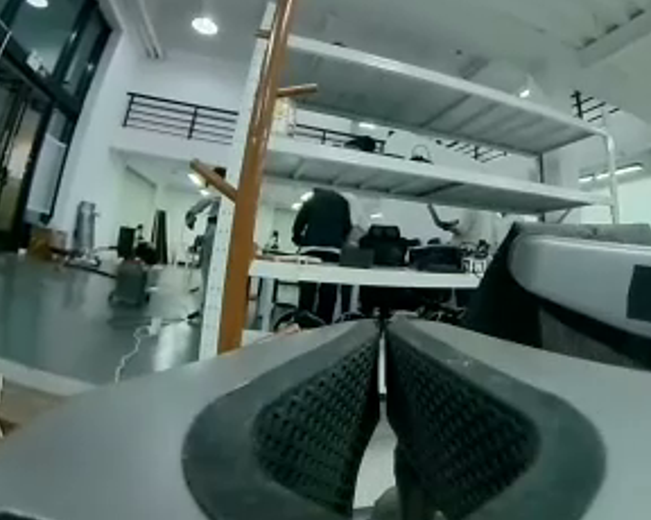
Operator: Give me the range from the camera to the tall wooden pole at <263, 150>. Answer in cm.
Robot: 47
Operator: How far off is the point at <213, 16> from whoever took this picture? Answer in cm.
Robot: 490
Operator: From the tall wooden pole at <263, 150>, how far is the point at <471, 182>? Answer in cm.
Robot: 109
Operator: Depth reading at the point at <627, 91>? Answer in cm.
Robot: 234
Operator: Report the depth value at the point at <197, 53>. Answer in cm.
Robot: 617
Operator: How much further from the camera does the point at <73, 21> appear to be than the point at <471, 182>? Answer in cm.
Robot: 276
